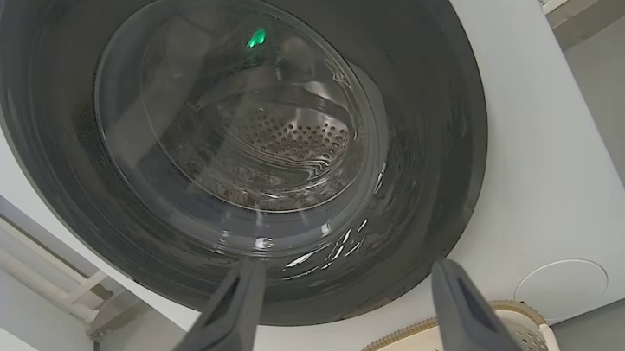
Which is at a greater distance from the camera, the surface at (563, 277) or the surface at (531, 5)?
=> The surface at (563, 277) is further.
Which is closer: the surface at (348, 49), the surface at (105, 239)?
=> It's the surface at (348, 49).
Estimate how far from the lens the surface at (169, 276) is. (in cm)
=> Roughly 51.6 cm from the viewpoint.
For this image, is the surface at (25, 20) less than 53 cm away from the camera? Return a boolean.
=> true
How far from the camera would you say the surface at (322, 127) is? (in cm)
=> Estimated at 45.9 cm.
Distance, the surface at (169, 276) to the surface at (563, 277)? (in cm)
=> Straight line: 47.1 cm.
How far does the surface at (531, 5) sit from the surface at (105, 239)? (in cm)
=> approx 48.8 cm
